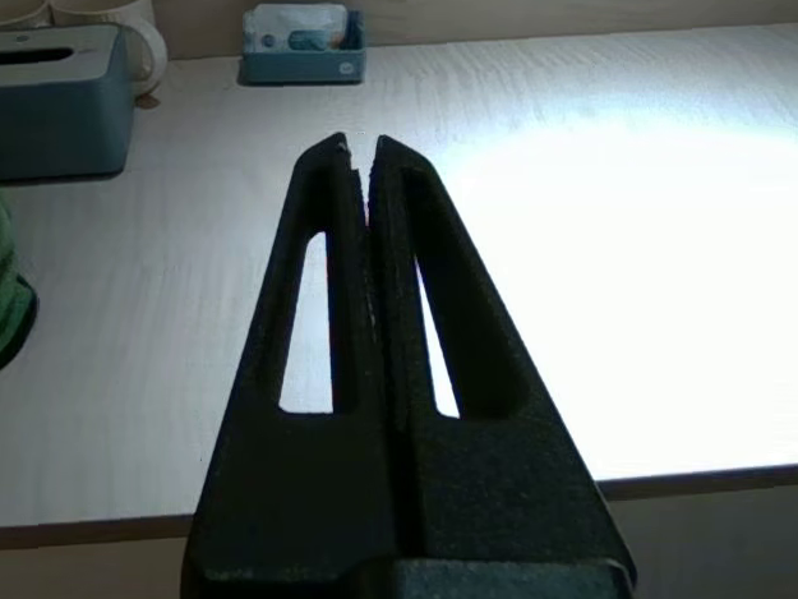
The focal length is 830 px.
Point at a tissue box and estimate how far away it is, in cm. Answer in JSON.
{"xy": [13, 97], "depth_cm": 62.0}
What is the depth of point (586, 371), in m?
0.485
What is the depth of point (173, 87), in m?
0.794
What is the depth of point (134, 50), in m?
0.727
